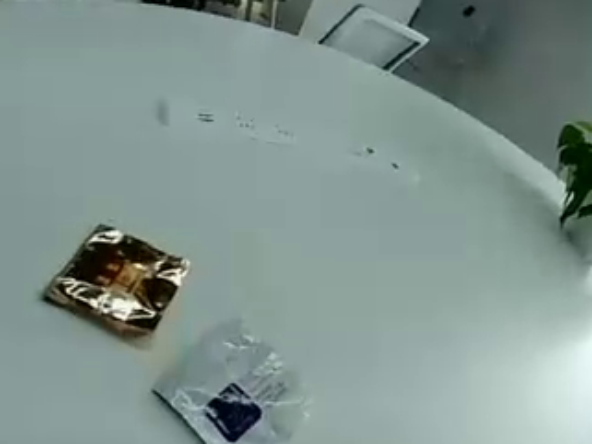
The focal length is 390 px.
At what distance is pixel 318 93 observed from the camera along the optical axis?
0.57 metres

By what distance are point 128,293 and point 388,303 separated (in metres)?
0.18

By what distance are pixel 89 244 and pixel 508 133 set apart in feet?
9.38

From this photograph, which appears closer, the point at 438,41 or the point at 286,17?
the point at 286,17

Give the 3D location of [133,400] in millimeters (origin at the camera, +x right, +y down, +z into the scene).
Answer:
(-71, 78, 148)

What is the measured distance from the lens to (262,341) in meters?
0.20

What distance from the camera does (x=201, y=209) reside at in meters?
0.26

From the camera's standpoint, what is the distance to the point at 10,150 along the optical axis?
23.7 cm

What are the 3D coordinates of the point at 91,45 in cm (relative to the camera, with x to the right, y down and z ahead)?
(-26.2, -26.2, 44.6)

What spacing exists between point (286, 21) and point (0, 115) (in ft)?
9.00

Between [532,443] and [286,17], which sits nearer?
[532,443]

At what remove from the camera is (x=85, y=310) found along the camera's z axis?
0.559 feet

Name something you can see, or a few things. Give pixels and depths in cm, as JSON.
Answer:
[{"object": "gold foil sachet", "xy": [118, 279], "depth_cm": 19.2}]

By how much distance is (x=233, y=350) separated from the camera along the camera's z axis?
0.19 metres

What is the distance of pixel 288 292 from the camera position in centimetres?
23.8

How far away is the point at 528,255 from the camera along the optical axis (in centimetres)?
49.2

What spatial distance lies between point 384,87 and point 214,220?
0.68 metres

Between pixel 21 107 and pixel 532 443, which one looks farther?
pixel 21 107
